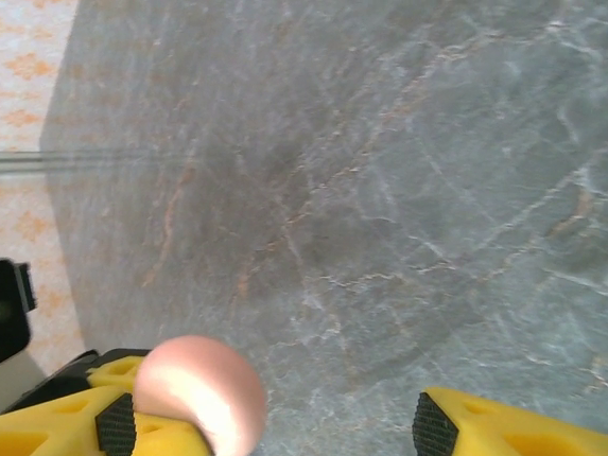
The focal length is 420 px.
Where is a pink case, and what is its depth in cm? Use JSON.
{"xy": [204, 400], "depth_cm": 13.2}
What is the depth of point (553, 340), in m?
0.134
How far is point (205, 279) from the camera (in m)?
0.316
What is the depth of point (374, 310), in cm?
19.1
